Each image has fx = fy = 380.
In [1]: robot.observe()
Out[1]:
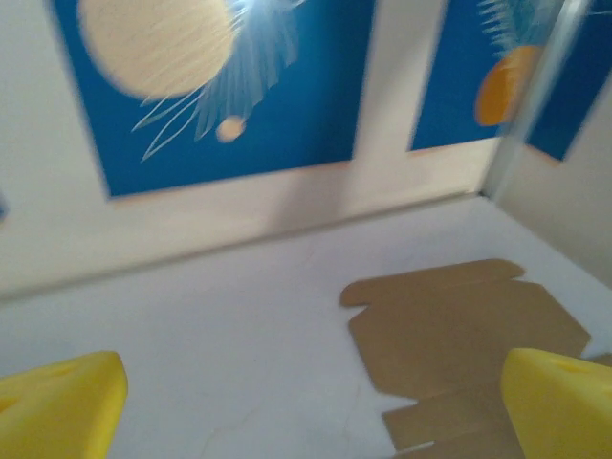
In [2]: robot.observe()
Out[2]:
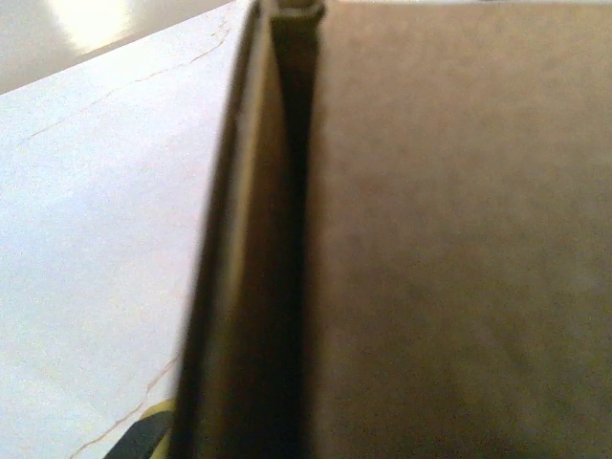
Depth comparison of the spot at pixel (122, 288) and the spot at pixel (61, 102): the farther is the spot at pixel (61, 102).
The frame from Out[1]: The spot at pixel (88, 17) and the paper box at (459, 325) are 636 mm apart.
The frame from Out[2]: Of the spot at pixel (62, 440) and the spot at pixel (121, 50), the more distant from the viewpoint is the spot at pixel (121, 50).
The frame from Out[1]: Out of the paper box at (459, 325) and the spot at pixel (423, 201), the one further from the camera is the spot at pixel (423, 201).
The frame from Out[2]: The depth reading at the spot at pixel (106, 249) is 210 mm.
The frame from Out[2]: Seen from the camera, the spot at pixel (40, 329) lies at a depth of 184 mm.
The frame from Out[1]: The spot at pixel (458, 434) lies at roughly 442 mm from the camera.
